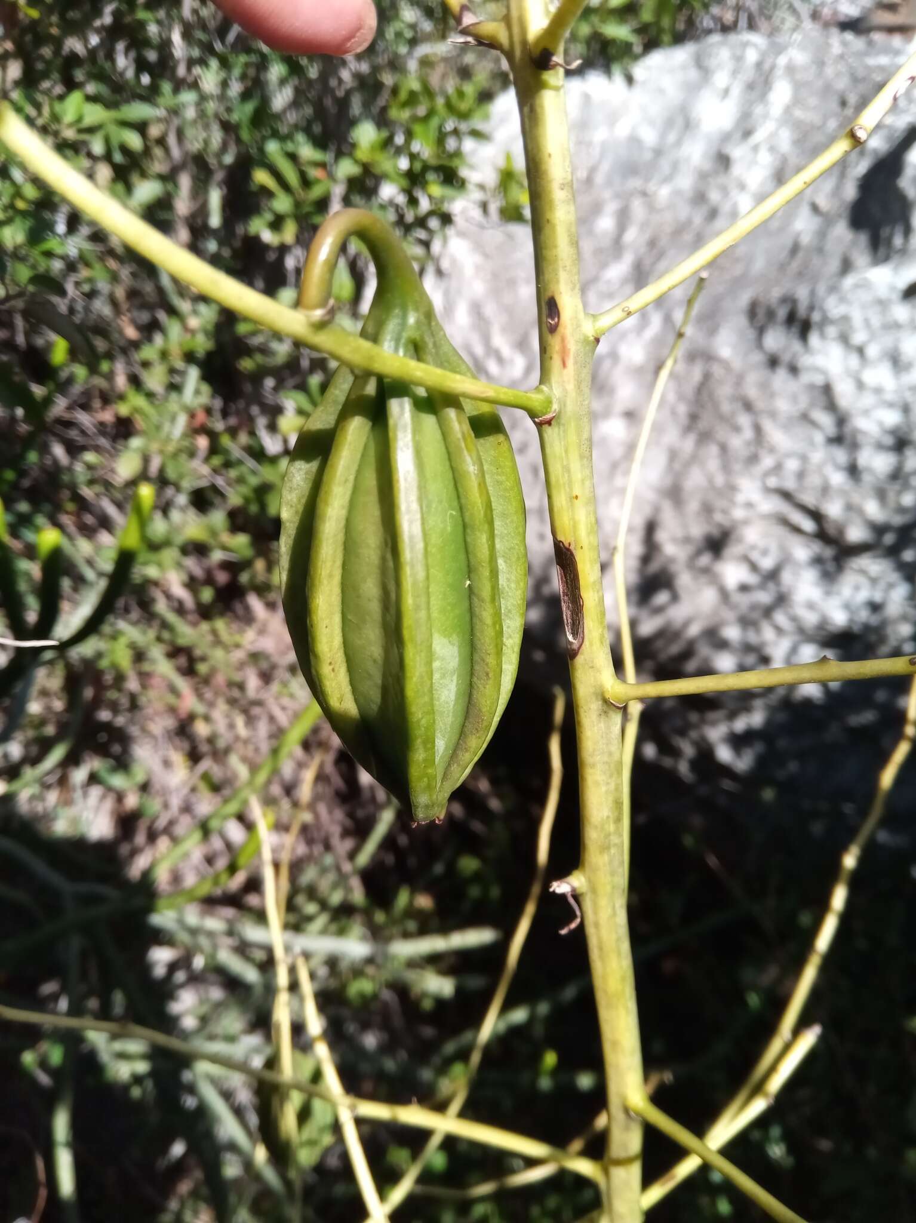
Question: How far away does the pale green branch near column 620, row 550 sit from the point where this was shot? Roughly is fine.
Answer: about 0.14 meters

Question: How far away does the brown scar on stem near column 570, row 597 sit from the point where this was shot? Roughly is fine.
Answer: about 0.12 meters

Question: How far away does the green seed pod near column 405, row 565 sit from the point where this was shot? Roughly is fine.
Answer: about 0.11 meters

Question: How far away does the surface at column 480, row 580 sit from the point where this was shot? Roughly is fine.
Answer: about 0.11 meters

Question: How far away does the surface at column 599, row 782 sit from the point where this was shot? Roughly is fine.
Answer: about 0.12 meters

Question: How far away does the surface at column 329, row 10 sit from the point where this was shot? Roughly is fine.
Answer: about 0.17 meters

